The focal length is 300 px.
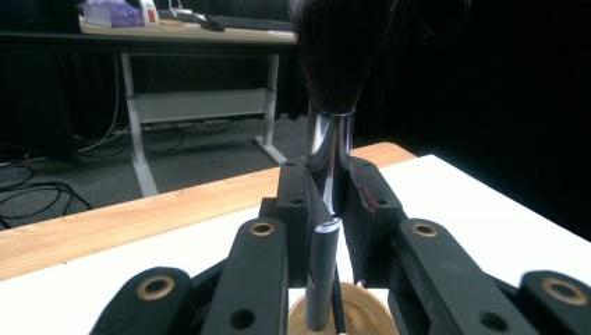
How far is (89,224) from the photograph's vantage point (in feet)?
1.175

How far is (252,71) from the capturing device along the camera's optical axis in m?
1.717

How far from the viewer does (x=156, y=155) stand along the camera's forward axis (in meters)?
1.724

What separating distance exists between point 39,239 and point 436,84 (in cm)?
112.2

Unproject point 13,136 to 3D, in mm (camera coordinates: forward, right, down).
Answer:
(1322, -1244, -141)

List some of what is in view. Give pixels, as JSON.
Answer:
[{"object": "make-up brush", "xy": [328, 148]}]

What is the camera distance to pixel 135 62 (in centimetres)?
136.6

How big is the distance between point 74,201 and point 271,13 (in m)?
1.578

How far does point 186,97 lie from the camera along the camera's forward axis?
1.574 meters

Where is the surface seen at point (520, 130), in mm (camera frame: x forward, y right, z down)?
(758, 567, -95)

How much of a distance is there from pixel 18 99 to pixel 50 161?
0.430m

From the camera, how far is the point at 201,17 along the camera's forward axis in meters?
1.234

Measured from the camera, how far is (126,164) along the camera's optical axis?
164.4 cm

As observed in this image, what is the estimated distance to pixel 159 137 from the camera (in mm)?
1911

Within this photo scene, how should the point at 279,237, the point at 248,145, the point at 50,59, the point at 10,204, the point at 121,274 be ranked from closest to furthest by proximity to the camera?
the point at 279,237 → the point at 121,274 → the point at 50,59 → the point at 10,204 → the point at 248,145

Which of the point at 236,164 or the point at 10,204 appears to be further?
the point at 236,164

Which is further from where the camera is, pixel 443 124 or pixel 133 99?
pixel 133 99

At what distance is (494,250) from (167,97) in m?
1.526
